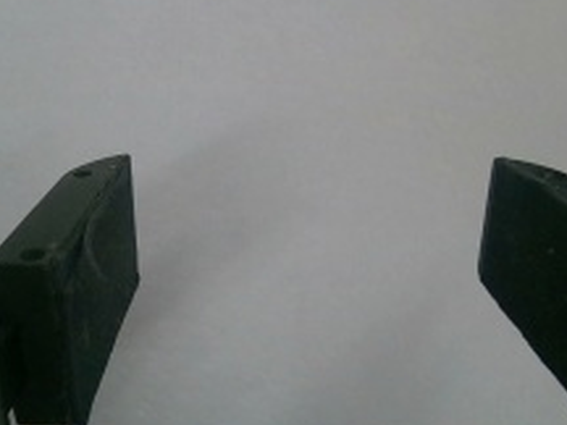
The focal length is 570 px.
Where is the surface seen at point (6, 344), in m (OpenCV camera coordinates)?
(-0.034, 0.016, 0.068)

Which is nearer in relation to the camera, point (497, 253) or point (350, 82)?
point (497, 253)

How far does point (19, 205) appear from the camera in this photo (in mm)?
131

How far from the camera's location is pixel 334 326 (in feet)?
0.511

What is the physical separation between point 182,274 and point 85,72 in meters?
0.061

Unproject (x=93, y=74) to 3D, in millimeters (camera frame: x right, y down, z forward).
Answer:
(-52, -38, 152)

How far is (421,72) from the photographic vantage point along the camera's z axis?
0.210 meters

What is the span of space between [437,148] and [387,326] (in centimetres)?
6.9

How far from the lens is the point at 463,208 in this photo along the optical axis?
0.634ft

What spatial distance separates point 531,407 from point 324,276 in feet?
0.247

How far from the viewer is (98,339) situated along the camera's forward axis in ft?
0.270

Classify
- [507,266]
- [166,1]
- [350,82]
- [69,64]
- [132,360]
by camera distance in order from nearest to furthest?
[507,266]
[132,360]
[69,64]
[166,1]
[350,82]

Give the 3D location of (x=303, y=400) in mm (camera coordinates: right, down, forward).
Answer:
(5, 47, 144)

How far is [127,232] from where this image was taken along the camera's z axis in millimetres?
101

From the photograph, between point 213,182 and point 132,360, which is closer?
point 132,360

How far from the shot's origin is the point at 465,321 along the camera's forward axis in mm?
176

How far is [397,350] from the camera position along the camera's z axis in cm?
16.2

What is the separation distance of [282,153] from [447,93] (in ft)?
0.259

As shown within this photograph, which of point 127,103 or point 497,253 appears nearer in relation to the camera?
point 497,253

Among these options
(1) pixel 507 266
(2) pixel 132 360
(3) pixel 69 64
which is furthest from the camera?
(3) pixel 69 64

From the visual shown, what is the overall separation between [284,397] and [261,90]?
90 millimetres

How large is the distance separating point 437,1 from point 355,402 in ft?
0.535

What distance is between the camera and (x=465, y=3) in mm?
239
